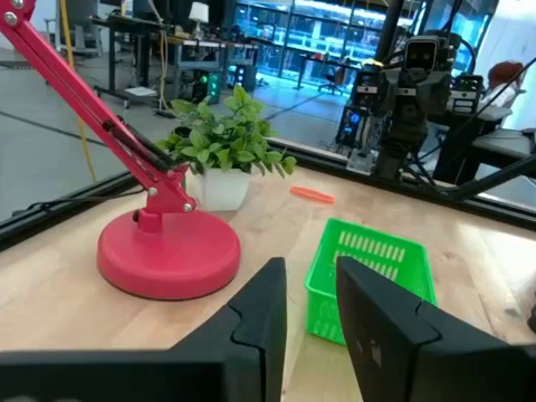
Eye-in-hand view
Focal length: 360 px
After a pan to centre the green bin located at (x=395, y=256) that stops halfway, on which side of centre does the green bin located at (x=395, y=256) remain, right or left? Return JSON.
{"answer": "right"}

If the green bin located at (x=395, y=256) were knocked straight sideways toward the farther of the photo's left and right edges, which edge would it head for, left or right? Return JSON.
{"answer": "left"}

